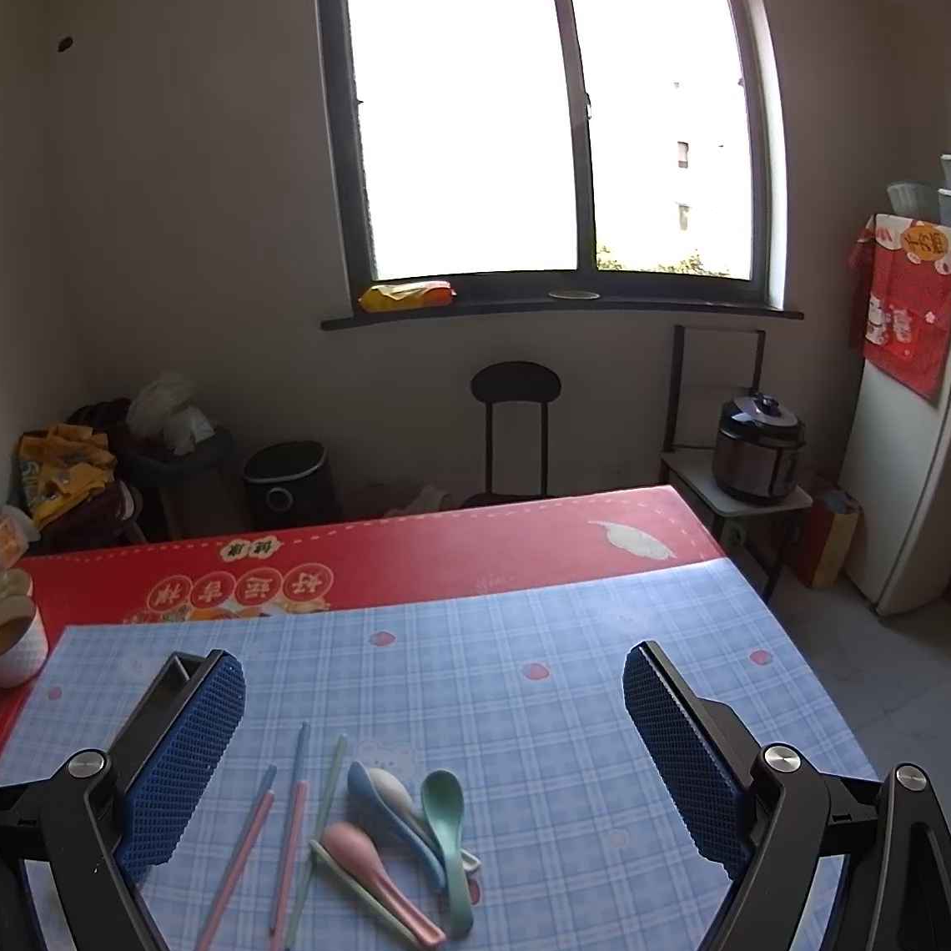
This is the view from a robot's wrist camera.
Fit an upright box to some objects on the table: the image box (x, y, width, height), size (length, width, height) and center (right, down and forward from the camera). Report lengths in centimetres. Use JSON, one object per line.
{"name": "pink plastic spoon", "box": [321, 822, 125, 127], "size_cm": [13.6, 3.0, 1.9], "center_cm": [-6.4, 31.8, 30.4]}
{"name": "green plastic spoon", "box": [420, 770, 53, 168], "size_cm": [14.5, 3.2, 2.1], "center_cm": [-1.6, 29.9, 33.2]}

